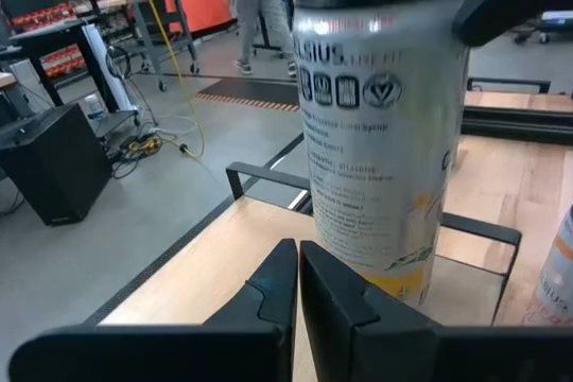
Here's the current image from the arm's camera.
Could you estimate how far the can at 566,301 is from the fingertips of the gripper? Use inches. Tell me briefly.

Close to 8.5in.

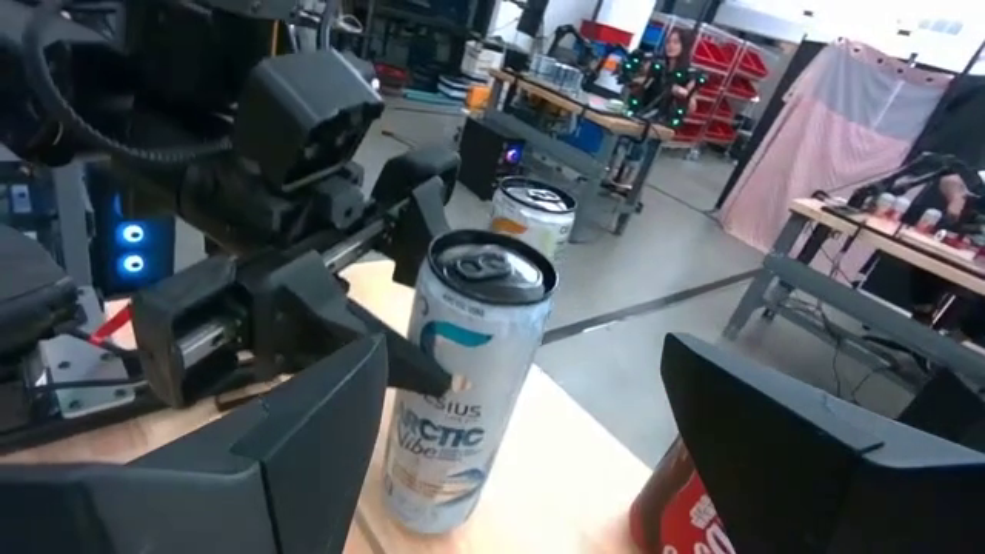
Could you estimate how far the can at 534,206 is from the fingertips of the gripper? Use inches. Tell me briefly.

Close to 8.6in.

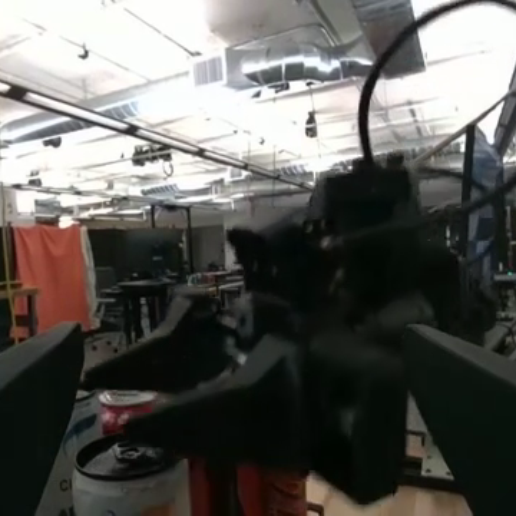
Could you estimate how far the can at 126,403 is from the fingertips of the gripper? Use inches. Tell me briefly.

Close to 12.8in.

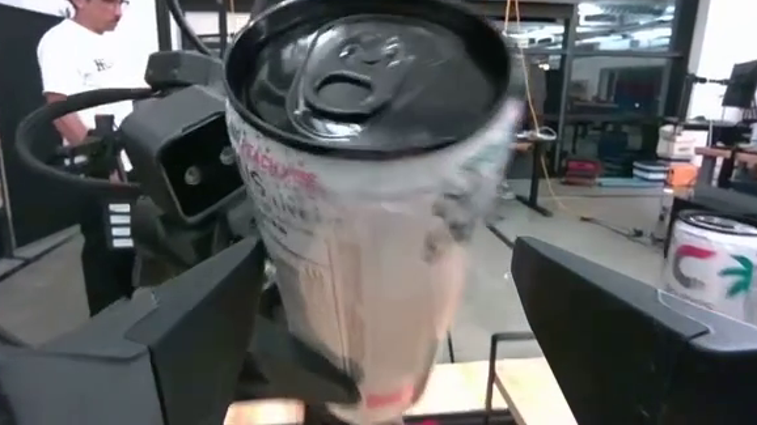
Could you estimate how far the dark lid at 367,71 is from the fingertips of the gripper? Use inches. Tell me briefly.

Close to 2.0in.

